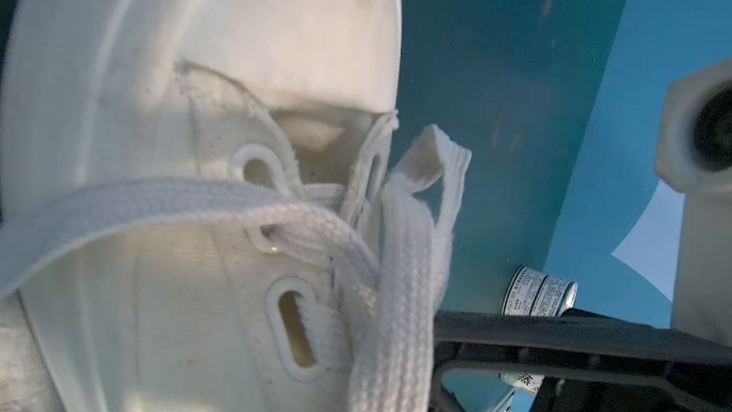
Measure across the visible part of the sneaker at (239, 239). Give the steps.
True span: about 10.3 cm
Edges: (3, 80), (431, 369)
Span in pixels = sqrt((431 - 3)^2 + (369 - 80)^2) = 516 px
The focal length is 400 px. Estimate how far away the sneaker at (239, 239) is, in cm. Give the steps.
Depth = focal length * true span / span in pixels = 400 * 10.3 / 516 = 8.0 cm
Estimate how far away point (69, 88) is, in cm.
7.4
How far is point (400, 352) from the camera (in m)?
0.082
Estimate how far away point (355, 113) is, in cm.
10.7
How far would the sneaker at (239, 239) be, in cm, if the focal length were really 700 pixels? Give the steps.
Depth = focal length * true span / span in pixels = 700 * 10.3 / 516 = 14.0 cm
